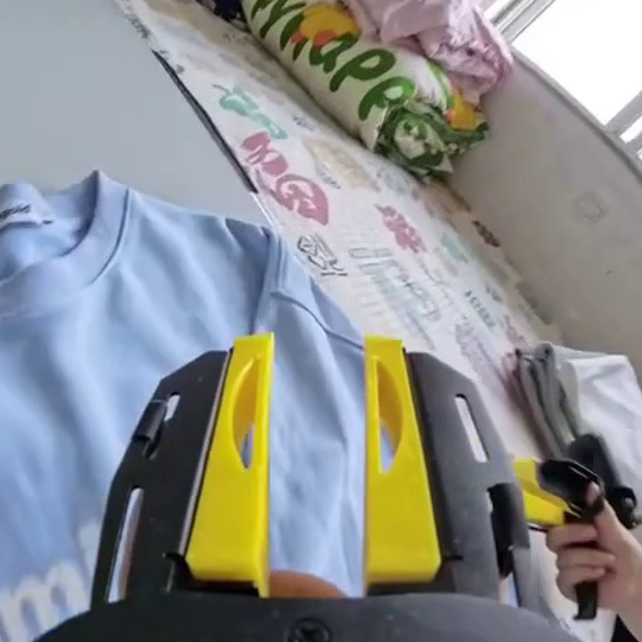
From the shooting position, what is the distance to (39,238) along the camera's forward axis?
0.204m

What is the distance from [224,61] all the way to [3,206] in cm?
81.5

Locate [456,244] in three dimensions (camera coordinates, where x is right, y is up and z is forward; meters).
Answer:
(0.354, 0.202, 0.984)

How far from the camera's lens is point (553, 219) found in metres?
1.204

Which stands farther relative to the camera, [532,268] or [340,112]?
[532,268]

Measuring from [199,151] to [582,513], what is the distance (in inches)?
21.20

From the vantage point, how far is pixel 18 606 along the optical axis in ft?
0.355

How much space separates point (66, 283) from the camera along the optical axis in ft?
0.678

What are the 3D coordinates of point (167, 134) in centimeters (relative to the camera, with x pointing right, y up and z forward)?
(-17.8, 21.7, 40.7)

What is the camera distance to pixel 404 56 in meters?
0.902

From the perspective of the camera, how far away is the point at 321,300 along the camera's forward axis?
366 millimetres

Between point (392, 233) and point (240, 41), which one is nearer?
point (392, 233)

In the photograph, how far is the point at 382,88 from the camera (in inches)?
35.26

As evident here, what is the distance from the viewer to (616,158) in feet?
3.352

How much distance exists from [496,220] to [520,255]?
15.6 centimetres

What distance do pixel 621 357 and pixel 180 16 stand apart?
1.393m

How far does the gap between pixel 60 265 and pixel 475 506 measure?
0.246 m

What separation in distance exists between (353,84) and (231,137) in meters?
0.571

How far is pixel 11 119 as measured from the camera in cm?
27.3

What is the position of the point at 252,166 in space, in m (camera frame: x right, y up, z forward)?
(-0.094, 0.212, 0.510)

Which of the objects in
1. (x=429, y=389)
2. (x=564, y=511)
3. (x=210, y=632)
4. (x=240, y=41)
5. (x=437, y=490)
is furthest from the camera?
(x=240, y=41)

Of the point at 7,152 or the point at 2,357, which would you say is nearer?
the point at 2,357

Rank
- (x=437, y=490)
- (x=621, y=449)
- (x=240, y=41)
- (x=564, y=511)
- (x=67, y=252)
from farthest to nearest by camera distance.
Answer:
(x=240, y=41), (x=621, y=449), (x=564, y=511), (x=67, y=252), (x=437, y=490)
